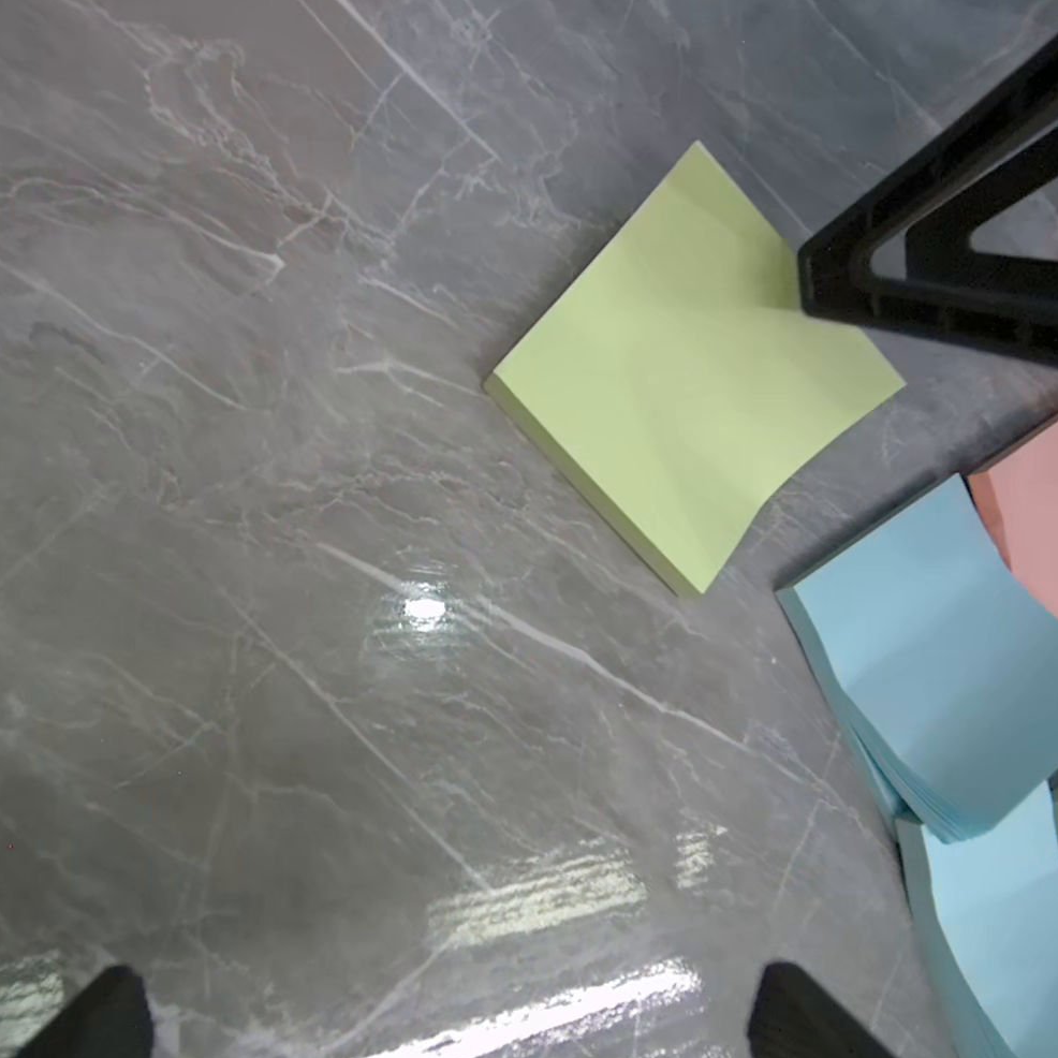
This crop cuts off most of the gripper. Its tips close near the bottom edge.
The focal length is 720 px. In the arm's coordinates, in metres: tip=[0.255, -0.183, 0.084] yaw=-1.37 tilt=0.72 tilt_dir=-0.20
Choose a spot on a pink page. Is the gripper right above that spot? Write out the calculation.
Pink page: at (1047, 493)
Spot straight below the gripper: (355, 894)
Offset right in the picture ≈ 0.220 m
Offset up in the picture ≈ 0.104 m
Picture right, in the arm's axes = (cos(yaw), sin(yaw)) = (cos(-1.37), sin(-1.37)) = (0.199, -0.980)
Picture up, in the arm's axes = (-sin(yaw), cos(yaw)) = (0.980, 0.199)
Move = offset right * picture right + offset up * picture up = 0.220 * (0.199, -0.980) + 0.104 * (0.980, 0.199) = (0.146, -0.195) m
Goal = tip + move = (0.255, -0.183) + (0.146, -0.195) = (0.401, -0.378) m
Distance to move = sqrt(0.146^2 + (-0.195)^2) = 0.244 m
Lined up (within 0.02 m)? 0.244 >= 0.02, so no
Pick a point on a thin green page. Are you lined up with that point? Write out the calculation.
Thin green page: at (675, 381)
Spot straight below the gripper: (355, 894)
Offset right in the picture ≈ 0.080 m
Offset up in the picture ≈ 0.119 m
Picture right, in the arm's axes = (cos(yaw), sin(yaw)) = (cos(-1.37), sin(-1.37)) = (0.199, -0.980)
Picture up, in the arm's axes = (-sin(yaw), cos(yaw)) = (0.980, 0.199)
Move = offset right * picture right + offset up * picture up = 0.080 * (0.199, -0.980) + 0.119 * (0.980, 0.199) = (0.133, -0.055) m
Goal = tip + move = (0.255, -0.183) + (0.133, -0.055) = (0.388, -0.238) m
Distance to move = sqrt(0.133^2 + (-0.055)^2) = 0.144 m
Lined up (within 0.02 m)? 0.144 >= 0.02, so no
